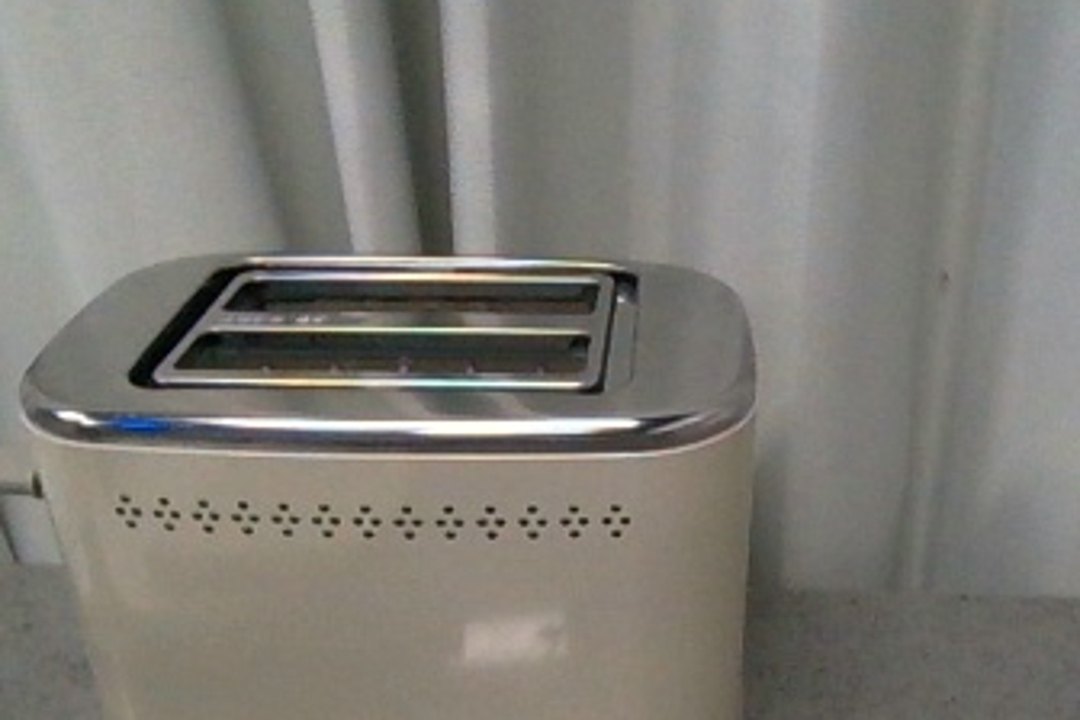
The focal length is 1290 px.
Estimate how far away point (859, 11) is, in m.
0.518
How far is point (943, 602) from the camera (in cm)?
64.1
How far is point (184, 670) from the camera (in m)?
0.453
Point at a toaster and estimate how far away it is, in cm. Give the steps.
Pixel: (406, 519)
Edge pixels: (58, 538), (746, 546)
Span in pixels = sqrt((746 - 58)^2 + (546 - 538)^2) = 688 px
Actual span ≈ 23.4 cm
Depth = focal length * actual span / span in pixels = 1290 * 23.4 / 688 = 43.9 cm
